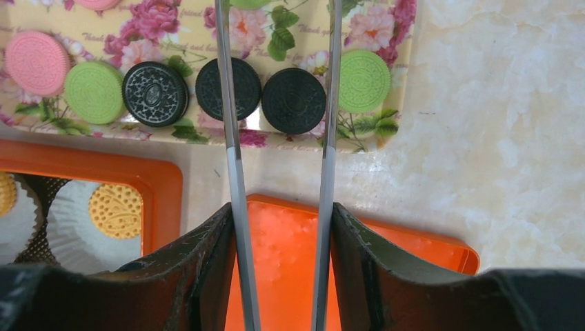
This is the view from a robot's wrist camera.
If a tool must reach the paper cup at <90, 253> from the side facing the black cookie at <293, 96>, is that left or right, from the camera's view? Right
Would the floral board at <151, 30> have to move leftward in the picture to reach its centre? No
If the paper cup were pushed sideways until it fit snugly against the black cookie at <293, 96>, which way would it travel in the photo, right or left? Right
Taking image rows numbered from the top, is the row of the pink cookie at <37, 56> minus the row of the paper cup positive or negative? Negative
